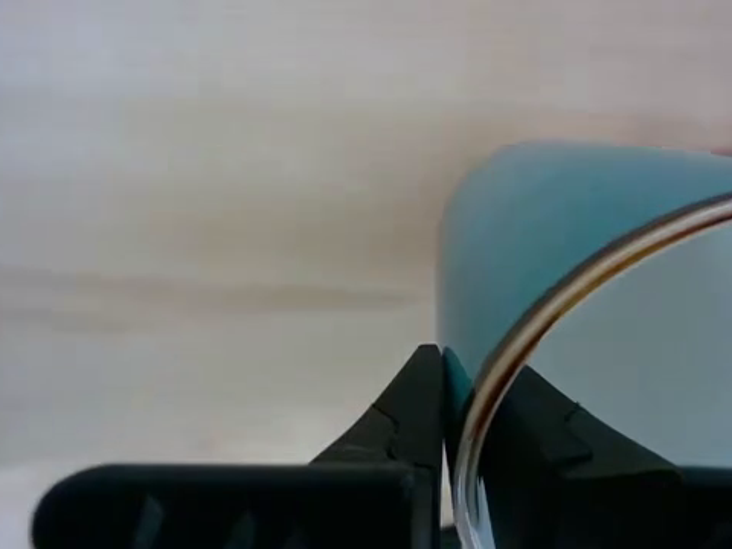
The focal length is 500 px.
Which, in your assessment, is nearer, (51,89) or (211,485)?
(211,485)

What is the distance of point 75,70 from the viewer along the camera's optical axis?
0.16 meters

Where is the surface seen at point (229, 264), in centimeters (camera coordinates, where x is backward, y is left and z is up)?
(-18.9, 5.1, 0.4)

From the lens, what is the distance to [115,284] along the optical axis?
7.03 inches

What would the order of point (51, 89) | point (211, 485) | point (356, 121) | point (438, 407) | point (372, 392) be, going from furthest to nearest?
point (372, 392) → point (356, 121) → point (51, 89) → point (438, 407) → point (211, 485)

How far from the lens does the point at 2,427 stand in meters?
0.18

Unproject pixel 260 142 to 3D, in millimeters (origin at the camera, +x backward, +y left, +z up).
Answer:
(-181, 38, 47)

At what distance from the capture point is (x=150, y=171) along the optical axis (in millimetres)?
172

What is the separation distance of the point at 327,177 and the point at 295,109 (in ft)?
0.09

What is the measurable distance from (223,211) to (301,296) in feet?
0.15

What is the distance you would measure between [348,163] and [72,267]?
10.3 centimetres

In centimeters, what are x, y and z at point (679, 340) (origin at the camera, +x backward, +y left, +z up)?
(-12.8, -8.5, -1.8)

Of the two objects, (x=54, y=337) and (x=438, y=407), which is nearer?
(x=438, y=407)

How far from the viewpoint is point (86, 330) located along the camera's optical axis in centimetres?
17.9

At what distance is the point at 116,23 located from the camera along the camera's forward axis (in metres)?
0.16

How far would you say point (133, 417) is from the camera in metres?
0.20

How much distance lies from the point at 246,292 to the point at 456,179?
0.10 metres

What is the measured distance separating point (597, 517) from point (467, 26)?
0.638ft

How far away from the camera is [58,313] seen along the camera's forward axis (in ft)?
0.57

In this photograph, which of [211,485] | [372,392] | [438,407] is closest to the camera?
[211,485]

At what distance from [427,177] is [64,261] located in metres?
0.14

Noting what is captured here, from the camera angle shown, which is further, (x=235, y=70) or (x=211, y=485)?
(x=235, y=70)

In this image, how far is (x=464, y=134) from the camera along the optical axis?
8.08 inches
